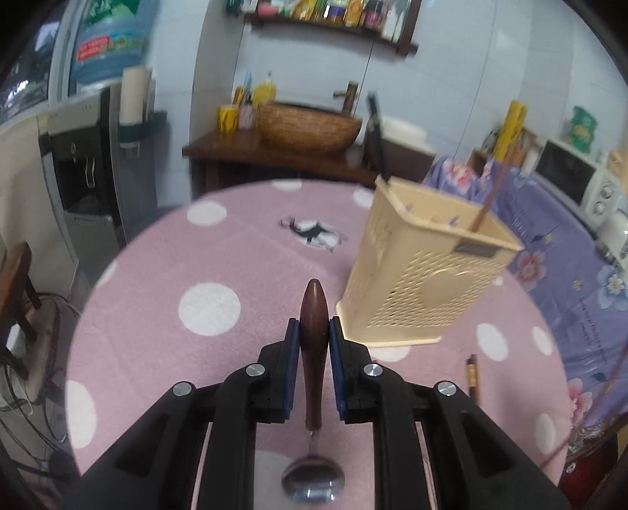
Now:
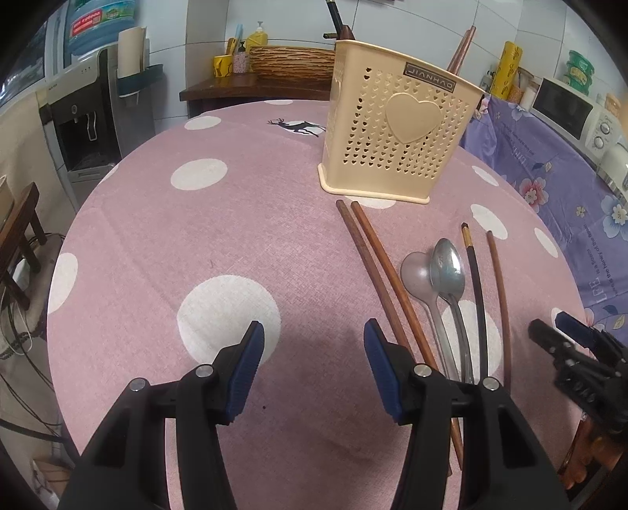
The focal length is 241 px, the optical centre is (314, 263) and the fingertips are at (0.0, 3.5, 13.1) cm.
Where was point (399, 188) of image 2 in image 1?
[415, 335]
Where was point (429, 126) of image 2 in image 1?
[459, 292]
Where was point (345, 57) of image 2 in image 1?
[394, 234]
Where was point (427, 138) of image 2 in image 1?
[453, 299]
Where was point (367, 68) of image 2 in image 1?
[416, 250]
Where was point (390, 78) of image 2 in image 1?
[437, 257]
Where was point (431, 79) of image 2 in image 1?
[476, 251]
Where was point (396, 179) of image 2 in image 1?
[414, 331]
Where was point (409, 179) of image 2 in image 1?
[426, 329]
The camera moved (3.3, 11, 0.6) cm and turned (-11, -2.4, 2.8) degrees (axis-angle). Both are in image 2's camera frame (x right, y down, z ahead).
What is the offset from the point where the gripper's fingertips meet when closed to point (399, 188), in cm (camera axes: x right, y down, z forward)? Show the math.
In image 1: (415, 335)
Lens distortion: too large to triangulate
Depth by eye ~ 24.2 cm
Right of the camera ~ 9.3 cm
Down from the camera ~ -8.2 cm
From the fingertips = (right, down, depth) - fingertips = (9.3, -8.2, 24.2) - (0.0, 3.5, 13.1) = (9.3, -11.7, 11.1) cm
If I closed now, would that point be between the fingertips? no
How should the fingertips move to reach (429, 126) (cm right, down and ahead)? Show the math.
In image 1: (459, 292)
Lens distortion: too large to triangulate
Depth by eye ~ 17.9 cm
Right of the camera ~ 10.7 cm
Down from the camera ~ -12.7 cm
From the fingertips = (right, down, depth) - fingertips = (10.7, -12.7, 17.9) - (0.0, 3.5, 13.1) = (10.7, -16.2, 4.8) cm
If I closed now, would that point be between the fingertips? no
